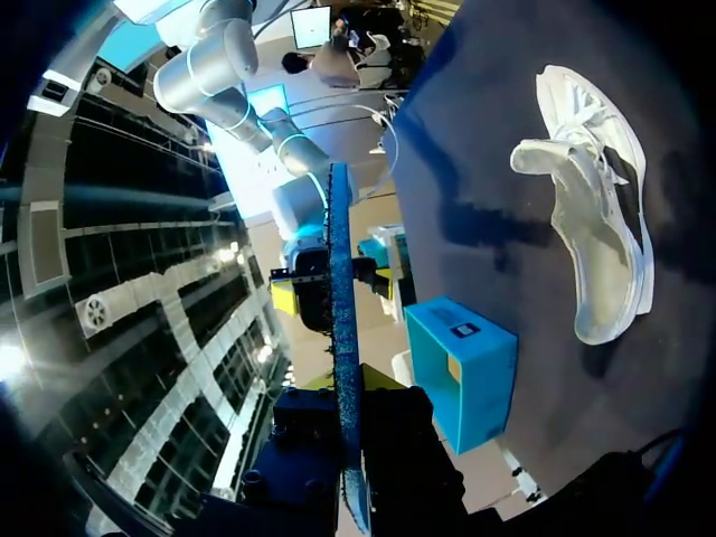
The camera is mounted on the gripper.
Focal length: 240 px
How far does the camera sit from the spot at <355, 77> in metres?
1.43 meters
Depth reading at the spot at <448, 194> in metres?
0.54 meters
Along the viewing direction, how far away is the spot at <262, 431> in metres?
4.76 meters
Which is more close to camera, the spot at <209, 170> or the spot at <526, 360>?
The spot at <526, 360>
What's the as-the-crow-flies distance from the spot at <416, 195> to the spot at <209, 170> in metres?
6.55 meters
